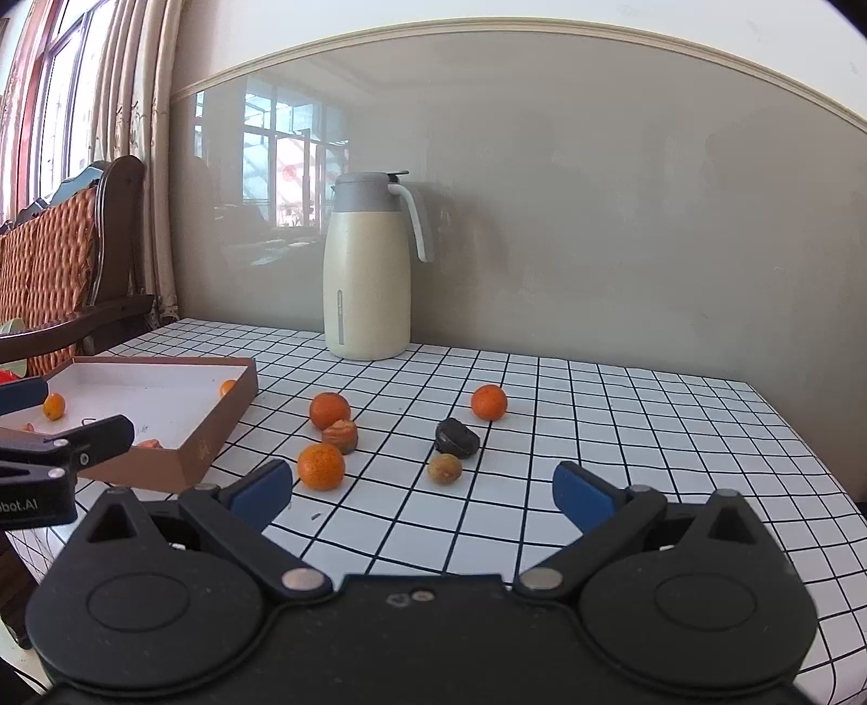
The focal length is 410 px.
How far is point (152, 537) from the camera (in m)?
0.059
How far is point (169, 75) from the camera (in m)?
0.619
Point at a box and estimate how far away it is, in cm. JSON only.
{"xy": [169, 397], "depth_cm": 44.3}
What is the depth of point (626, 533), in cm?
6.8
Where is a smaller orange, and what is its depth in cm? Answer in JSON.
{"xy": [320, 466], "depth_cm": 30.5}
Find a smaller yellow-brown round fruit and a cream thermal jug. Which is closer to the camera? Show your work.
Smaller yellow-brown round fruit: pixel (444, 468), depth ≈ 32.1 cm
Cream thermal jug: pixel (366, 270), depth ≈ 54.5 cm
Compare the depths: 32.1 < 54.5
Answer: smaller yellow-brown round fruit
